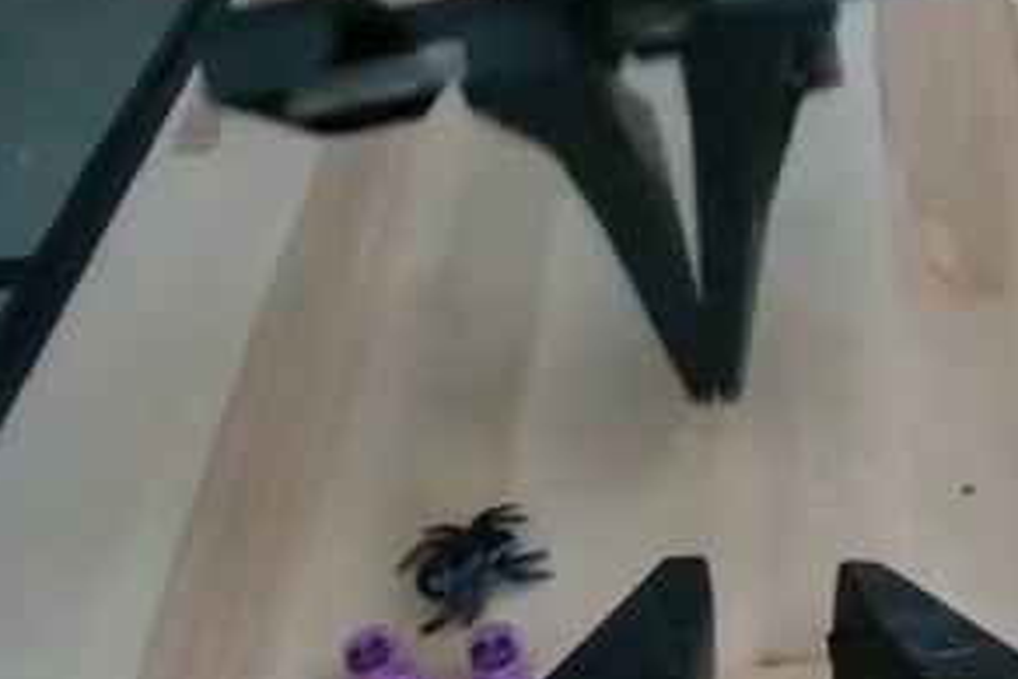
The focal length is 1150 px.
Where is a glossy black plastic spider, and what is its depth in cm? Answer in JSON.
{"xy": [467, 558], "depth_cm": 24.1}
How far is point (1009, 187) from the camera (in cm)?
29.0
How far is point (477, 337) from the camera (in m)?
0.28
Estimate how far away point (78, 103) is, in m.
2.11
